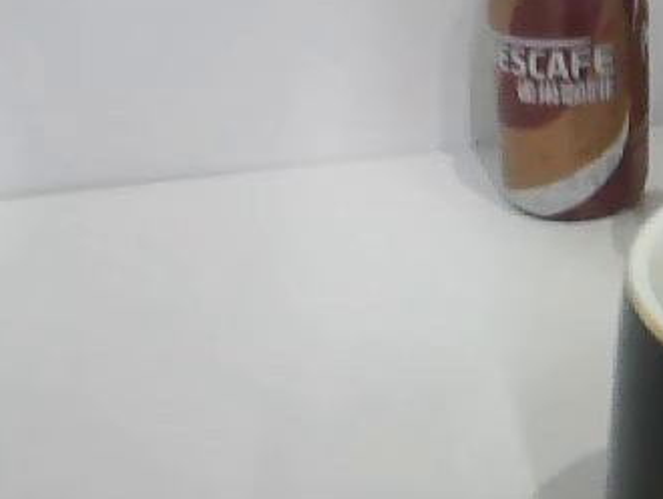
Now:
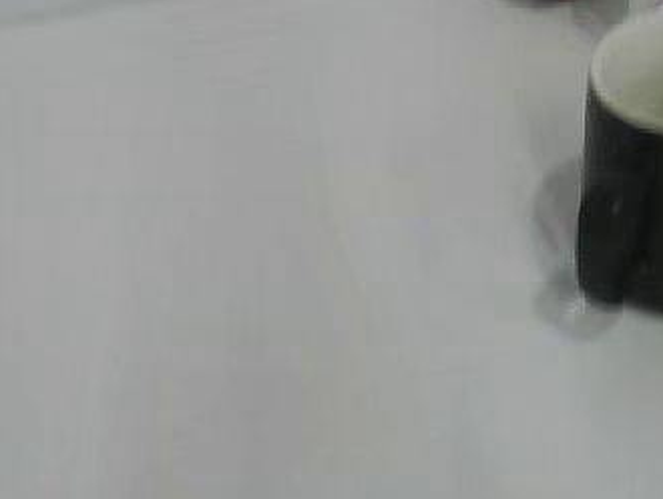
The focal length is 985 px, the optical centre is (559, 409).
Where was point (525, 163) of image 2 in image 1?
[508, 455]
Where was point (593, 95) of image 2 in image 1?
[635, 323]
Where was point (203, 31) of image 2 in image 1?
[64, 235]
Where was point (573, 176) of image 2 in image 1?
[595, 482]
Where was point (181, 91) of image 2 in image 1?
out of view
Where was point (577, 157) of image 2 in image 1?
[605, 449]
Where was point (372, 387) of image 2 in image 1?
out of view
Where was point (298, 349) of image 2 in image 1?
out of view
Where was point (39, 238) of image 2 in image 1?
out of view
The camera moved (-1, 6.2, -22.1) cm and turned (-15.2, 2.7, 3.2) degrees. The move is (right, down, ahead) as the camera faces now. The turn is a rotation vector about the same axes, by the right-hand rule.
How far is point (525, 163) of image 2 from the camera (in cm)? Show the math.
Match in image 1: (508, 455)
Lens distortion: small
With the camera's turn undone = (508, 455) rotated by (15.2, -2.7, -3.2) degrees = (455, 194)
Shift in x = 455 - 525 = -70 px
Pixels from centre = 455 - 559 = -104 px
Depth = (focal length * move right - pixels from centre * move ahead) / shift = (985 * (-1) - (-104) * (-22.1)) / (-70) = (-985 - 2298.4) / (-70) = -3283.4 / (-70) = 46.9 cm
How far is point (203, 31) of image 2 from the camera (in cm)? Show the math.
Match in image 1: (64, 235)
Lens distortion: small
With the camera's turn undone = (64, 235) rotated by (15.2, -2.7, -3.2) degrees = (-60, -30)
Shift in x = -60 - 203 = -263 px
Pixels from centre = -60 - 559 = -619 px
Depth = (focal length * move right - pixels from centre * move ahead) / shift = (985 * (-1) - (-619) * (-22.1)) / (-263) = (-985 - 13679.9) / (-263) = -14664.9 / (-263) = 55.8 cm
